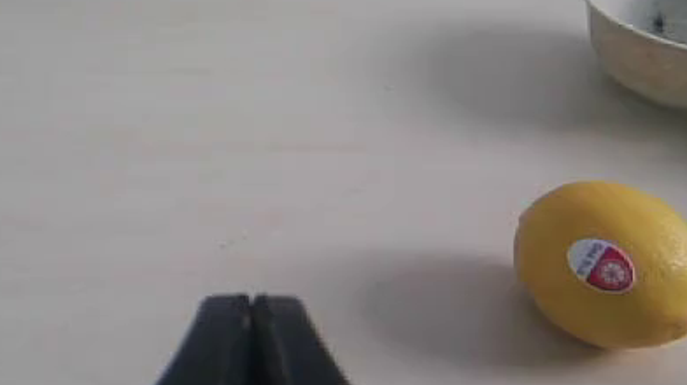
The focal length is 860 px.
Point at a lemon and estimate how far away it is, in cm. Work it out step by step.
Position in the image: (614, 266)
Edges: (613, 182), (613, 347)
Apparent span = 347 - 182 = 165 px
Actual span ≈ 5.9 cm
Depth = focal length · actual span / apparent span = 860 · 5.9 / 165 = 30.8 cm
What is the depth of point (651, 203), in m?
0.315
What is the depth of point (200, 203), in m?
0.402
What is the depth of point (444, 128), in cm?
45.0
